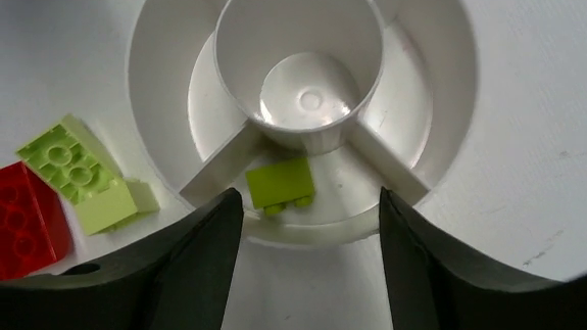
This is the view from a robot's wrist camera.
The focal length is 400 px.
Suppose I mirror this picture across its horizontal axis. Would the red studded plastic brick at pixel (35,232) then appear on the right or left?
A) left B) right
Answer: A
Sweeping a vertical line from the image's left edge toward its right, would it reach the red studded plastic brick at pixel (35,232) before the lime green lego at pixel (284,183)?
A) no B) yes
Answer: B
